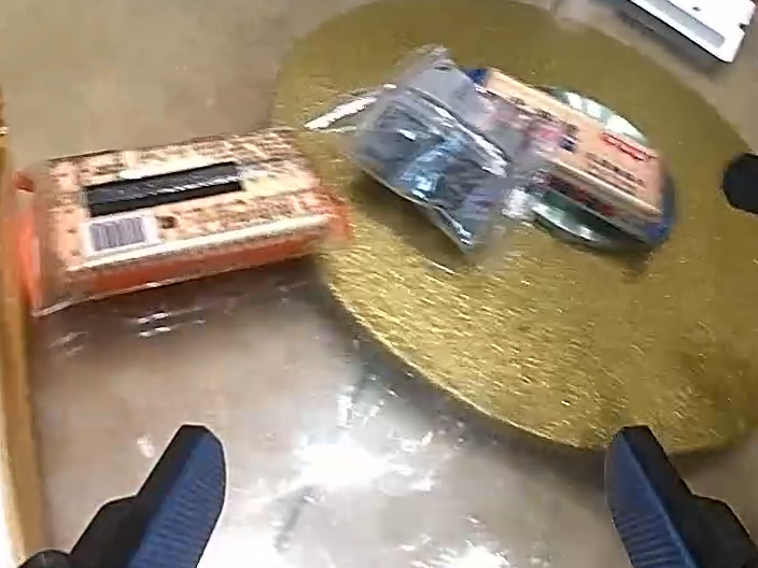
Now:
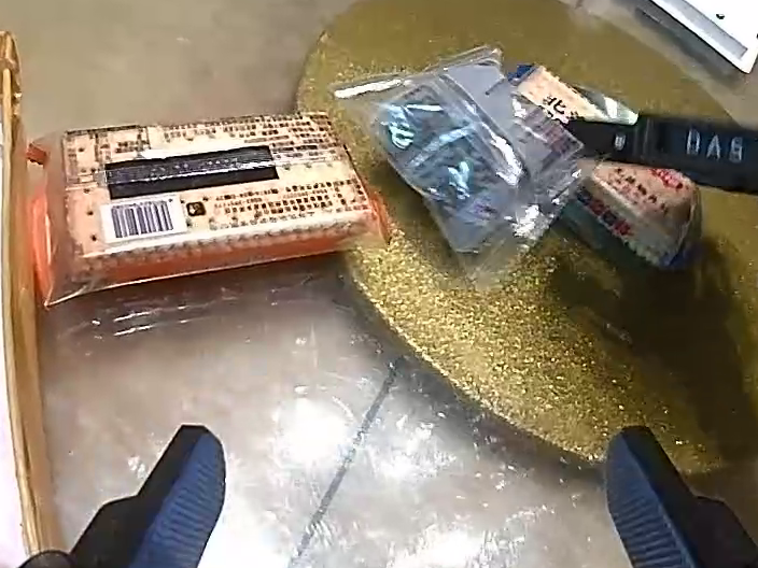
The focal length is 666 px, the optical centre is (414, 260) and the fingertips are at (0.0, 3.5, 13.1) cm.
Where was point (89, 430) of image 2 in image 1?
[79, 430]
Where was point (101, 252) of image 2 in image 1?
[82, 265]
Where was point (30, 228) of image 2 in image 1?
[18, 248]
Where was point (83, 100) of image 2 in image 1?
[69, 129]
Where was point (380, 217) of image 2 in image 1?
[343, 221]
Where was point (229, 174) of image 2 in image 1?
[199, 189]
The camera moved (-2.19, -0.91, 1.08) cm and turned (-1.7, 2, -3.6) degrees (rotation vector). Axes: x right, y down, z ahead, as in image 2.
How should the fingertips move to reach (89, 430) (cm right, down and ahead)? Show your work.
In image 1: (79, 430)
Lens distortion: too large to triangulate
Depth by eye ≈ 20.1 cm
Right of the camera ≈ -11.0 cm
Down from the camera ≈ 5.8 cm
From the fingertips = (right, down, depth) - fingertips = (-11.0, 5.8, 20.1) - (0.0, 3.5, 13.1) = (-11.0, 2.3, 7.0) cm
Would the fingertips close on that exact spot? no
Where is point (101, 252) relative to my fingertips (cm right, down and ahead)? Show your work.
In image 1: (82, 265)
Lens distortion: too large to triangulate
Depth by eye ≈ 18.4 cm
Right of the camera ≈ -9.4 cm
Down from the camera ≈ -0.2 cm
From the fingertips = (right, down, depth) - fingertips = (-9.4, -0.2, 18.4) - (0.0, 3.5, 13.1) = (-9.4, -3.7, 5.3) cm
Would the fingertips close on that exact spot? no
